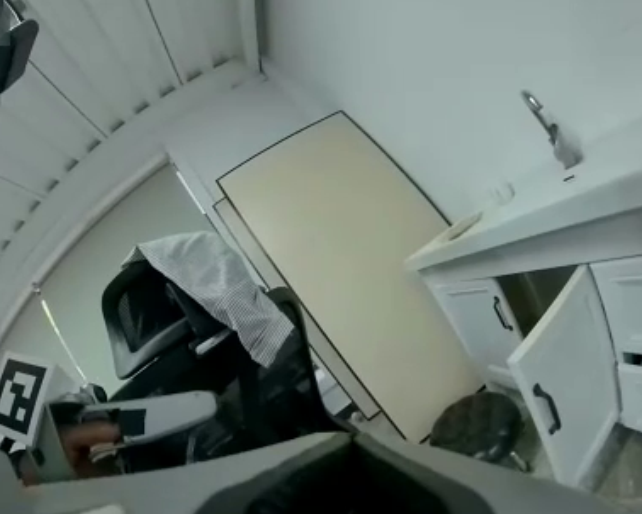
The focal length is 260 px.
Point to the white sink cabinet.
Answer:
(607,297)

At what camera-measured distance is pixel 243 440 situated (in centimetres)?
46.7

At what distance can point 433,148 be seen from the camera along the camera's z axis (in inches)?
45.13

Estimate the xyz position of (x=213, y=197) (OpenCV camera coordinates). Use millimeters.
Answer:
(-787, -446, 1861)

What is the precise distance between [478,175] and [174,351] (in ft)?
4.002

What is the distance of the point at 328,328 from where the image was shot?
3.854 feet

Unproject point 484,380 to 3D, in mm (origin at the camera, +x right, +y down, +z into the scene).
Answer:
(713, 523, 890)

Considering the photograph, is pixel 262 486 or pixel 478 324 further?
pixel 478 324

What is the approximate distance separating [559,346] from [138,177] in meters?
2.752

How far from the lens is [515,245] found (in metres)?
0.474

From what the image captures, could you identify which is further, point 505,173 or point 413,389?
point 413,389

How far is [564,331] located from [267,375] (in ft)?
1.969

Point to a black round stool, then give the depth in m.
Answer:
[479,426], 0.606 m

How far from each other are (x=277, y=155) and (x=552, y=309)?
60.64 inches

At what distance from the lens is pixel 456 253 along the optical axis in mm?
638

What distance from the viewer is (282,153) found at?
5.055ft

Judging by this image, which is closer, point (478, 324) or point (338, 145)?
point (478, 324)

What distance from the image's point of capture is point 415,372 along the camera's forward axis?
107.0 centimetres

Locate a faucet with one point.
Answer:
(544, 129)

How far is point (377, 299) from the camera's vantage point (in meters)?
1.205
